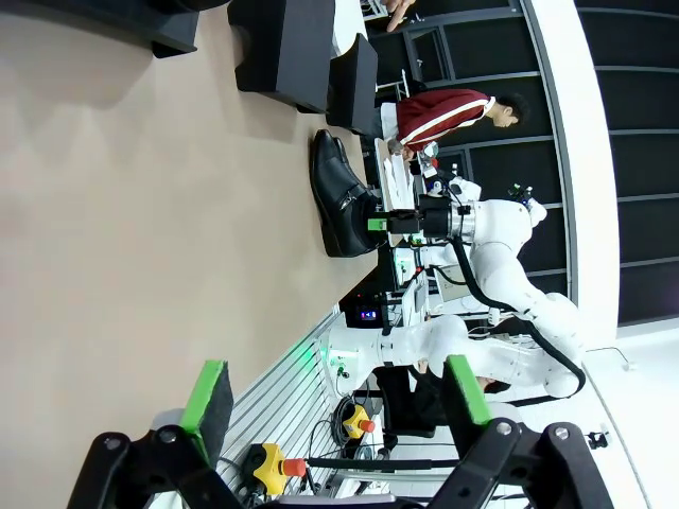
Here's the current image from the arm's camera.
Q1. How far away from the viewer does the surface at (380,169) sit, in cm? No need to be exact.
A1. 204 cm.

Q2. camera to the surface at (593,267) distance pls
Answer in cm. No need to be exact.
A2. 412 cm.

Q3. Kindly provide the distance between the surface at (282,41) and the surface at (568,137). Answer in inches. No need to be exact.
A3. 184 in.

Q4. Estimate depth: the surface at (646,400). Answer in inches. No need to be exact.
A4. 115 in.

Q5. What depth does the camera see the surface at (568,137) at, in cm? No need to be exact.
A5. 396 cm.

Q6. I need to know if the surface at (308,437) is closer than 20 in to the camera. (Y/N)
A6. N.

